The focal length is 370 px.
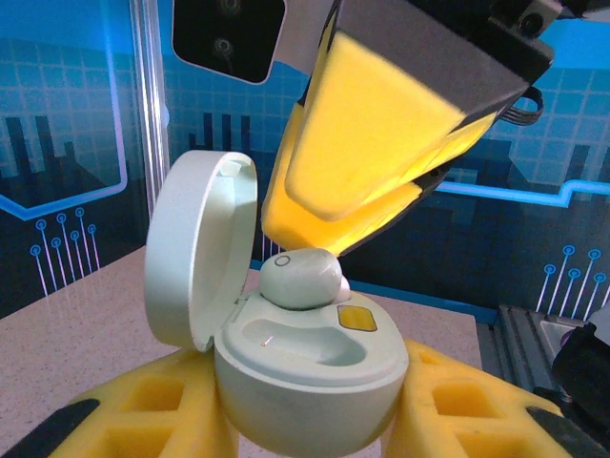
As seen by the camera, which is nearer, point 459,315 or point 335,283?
point 335,283

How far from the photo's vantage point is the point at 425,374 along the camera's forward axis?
71 mm

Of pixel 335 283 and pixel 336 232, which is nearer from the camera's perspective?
pixel 335 283

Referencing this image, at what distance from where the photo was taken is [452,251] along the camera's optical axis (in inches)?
26.39

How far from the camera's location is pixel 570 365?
349 millimetres

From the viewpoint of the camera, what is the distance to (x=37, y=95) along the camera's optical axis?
1.862 feet

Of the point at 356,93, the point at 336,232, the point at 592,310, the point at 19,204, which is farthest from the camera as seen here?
the point at 592,310

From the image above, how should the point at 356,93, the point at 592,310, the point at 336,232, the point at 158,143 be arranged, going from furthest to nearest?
the point at 158,143 → the point at 592,310 → the point at 336,232 → the point at 356,93

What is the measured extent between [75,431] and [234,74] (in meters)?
0.141

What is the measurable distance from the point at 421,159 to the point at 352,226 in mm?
32

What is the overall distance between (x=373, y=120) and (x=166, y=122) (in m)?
0.792

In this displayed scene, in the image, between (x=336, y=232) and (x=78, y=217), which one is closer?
(x=336, y=232)

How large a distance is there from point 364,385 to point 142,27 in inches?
32.53

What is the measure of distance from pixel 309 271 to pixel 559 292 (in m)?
0.704

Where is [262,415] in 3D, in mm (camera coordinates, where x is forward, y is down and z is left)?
(63, 32, 7)

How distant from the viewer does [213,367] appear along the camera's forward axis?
7.2 centimetres

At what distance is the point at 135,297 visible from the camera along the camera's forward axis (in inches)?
25.32

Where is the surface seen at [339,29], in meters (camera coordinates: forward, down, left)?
(0.083, -0.045, -0.008)

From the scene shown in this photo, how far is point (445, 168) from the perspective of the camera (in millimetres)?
140

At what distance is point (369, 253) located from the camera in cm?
72.6

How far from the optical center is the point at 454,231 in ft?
2.160

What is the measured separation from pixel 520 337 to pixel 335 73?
0.633 meters

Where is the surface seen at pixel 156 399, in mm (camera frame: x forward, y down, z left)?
(69, 32, 28)
